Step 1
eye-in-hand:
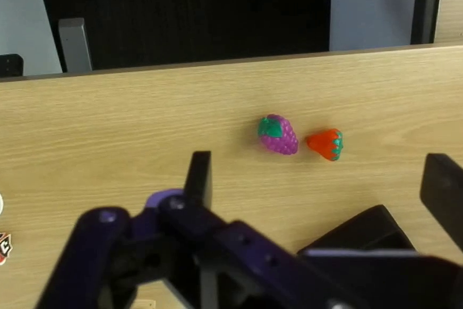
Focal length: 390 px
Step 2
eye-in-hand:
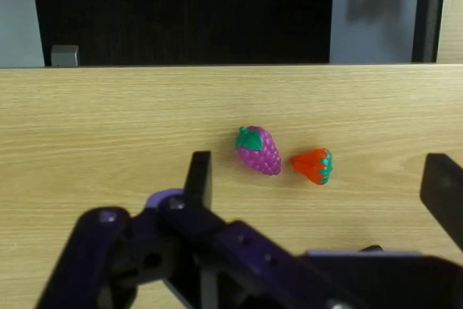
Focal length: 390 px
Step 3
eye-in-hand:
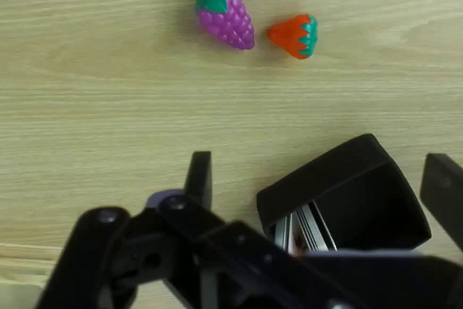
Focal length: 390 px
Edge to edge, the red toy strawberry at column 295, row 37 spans 2.1 inches.
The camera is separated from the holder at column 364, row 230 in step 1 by 24.3 inches.
